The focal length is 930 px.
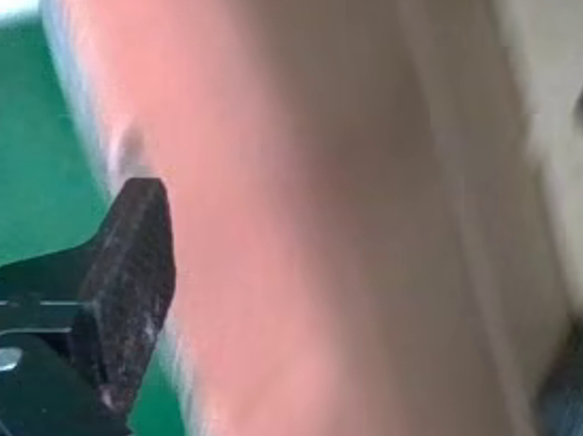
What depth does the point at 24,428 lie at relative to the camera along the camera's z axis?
0.103 metres

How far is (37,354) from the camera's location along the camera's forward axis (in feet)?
0.381

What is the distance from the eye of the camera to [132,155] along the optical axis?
19.8cm

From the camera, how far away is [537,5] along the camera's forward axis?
1.098 feet
